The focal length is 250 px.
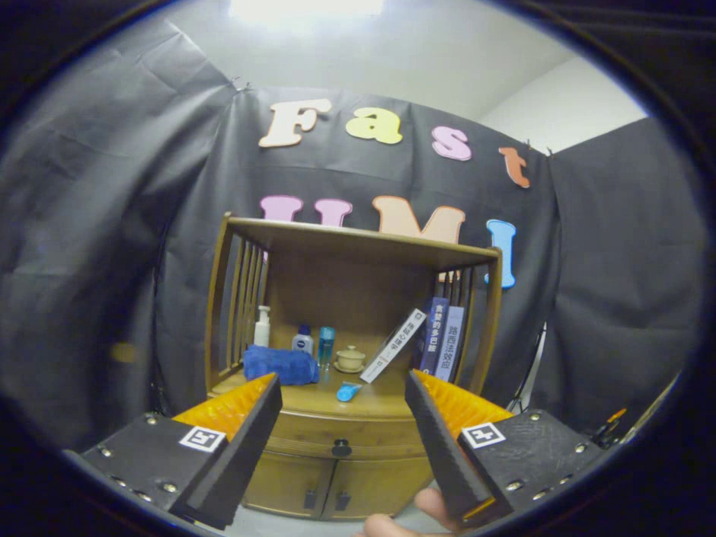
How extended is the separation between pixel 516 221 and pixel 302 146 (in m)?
0.972

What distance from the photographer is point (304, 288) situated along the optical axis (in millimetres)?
748

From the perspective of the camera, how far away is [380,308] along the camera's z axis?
763 mm

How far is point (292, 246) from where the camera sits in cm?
60.3

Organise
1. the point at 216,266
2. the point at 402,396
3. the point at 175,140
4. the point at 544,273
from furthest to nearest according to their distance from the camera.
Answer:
the point at 544,273
the point at 175,140
the point at 402,396
the point at 216,266

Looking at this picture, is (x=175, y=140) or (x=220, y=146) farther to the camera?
(x=220, y=146)

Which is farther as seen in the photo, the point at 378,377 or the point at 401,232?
the point at 401,232

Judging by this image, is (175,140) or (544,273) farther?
(544,273)

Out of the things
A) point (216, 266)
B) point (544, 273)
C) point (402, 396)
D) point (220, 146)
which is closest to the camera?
point (216, 266)

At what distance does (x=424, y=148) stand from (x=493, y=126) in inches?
43.68

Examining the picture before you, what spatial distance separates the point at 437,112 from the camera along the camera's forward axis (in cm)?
102.4

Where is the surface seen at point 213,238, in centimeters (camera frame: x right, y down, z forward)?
(-48.4, -12.1, 73.8)

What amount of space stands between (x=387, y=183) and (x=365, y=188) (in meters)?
0.089

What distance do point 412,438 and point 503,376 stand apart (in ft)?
2.502

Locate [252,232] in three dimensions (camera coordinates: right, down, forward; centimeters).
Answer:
(-21.7, -8.7, 48.1)

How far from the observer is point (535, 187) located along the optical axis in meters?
1.017

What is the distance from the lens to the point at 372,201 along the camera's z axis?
0.845 metres

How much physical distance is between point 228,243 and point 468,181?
0.955 m

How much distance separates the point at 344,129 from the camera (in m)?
0.892

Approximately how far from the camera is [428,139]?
0.958 metres

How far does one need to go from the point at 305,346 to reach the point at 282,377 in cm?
19.6

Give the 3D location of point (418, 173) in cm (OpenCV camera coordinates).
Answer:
(24.1, -43.2, 90.2)

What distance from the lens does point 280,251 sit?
691 mm
